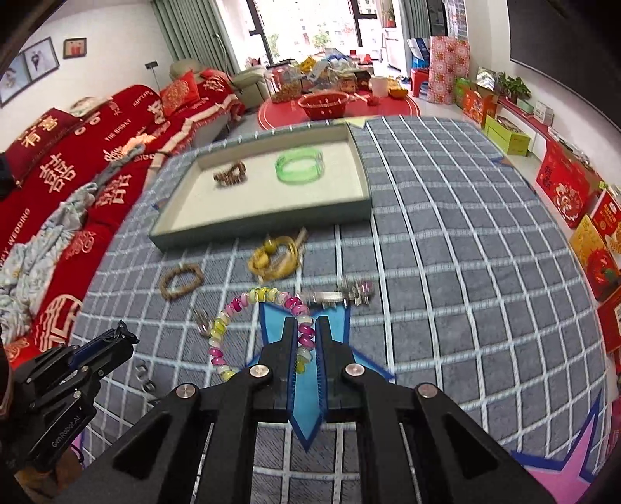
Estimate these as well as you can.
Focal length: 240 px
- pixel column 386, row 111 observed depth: 69.9 cm
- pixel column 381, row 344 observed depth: 17.6 cm
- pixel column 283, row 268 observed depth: 22.9 cm
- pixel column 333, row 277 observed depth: 22.1 cm
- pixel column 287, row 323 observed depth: 11.1 cm
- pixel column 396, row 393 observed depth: 6.7 cm
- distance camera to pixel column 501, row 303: 16.4 cm
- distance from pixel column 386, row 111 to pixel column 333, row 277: 79.3 cm
